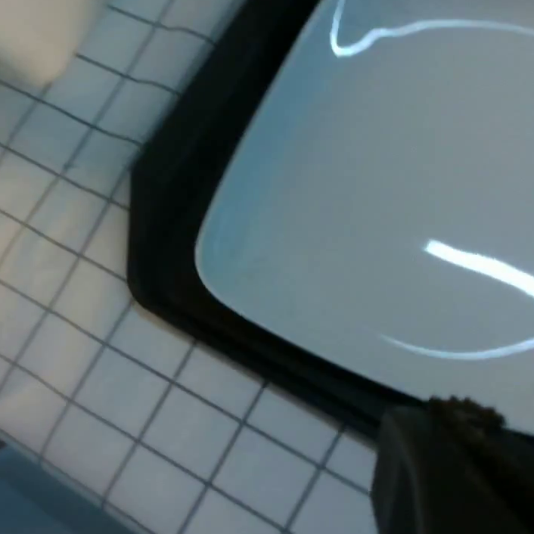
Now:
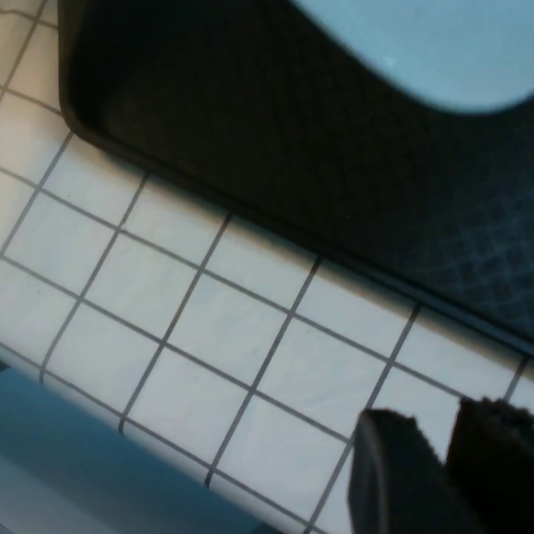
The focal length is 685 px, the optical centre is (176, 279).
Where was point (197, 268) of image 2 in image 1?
[240, 422]
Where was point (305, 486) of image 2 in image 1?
out of view
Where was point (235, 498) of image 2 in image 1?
out of view
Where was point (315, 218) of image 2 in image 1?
[337, 388]
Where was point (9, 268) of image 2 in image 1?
[78, 412]
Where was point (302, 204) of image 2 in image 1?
[327, 375]
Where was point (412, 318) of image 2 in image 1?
hidden
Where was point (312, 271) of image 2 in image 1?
[335, 433]
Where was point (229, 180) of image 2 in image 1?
[266, 349]
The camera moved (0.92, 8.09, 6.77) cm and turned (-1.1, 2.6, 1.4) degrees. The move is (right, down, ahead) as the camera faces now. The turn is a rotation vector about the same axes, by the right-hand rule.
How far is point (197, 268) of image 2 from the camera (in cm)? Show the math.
Match in image 1: (240, 422)
Lens distortion: small
Corrected for the turn = (240, 422) rotated by (1.1, -2.6, -1.4) degrees = (212, 407)
Disparity in y = 407 − 268 = 139 px
Pixels from centre = 407 − 279 = 128 px
Depth = (focal length × move down − pixels from centre × move ahead) / disparity = (685 × 8.09 − 128 × 6.77) / 139 = (5541.65 − 866.56) / 139 = 4675.09 / 139 = 33.6 cm
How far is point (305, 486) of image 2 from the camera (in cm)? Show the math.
Match in image 1: out of view, so can't triangulate
Depth ≈ 30.9 cm
